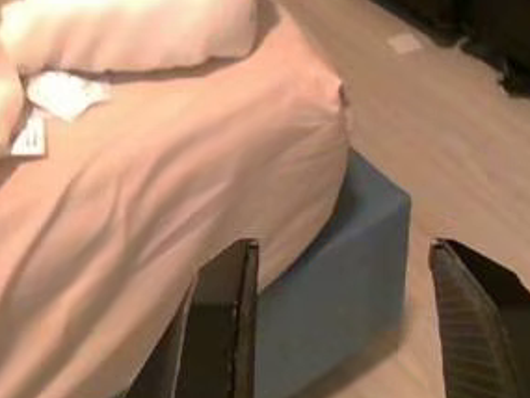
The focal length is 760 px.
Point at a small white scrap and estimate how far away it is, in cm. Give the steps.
Location: (62, 93)
Opposite edges: (26, 85), (94, 104)
Span in pixels = √((94 - 26)² + (104 - 85)²) = 71 px
Actual span ≈ 4.4 cm
Distance = focal length × actual span / span in pixels = 760 × 4.4 / 71 = 47.1 cm
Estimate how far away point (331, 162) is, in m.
0.57
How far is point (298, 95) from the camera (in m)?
0.51
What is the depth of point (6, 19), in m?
0.46
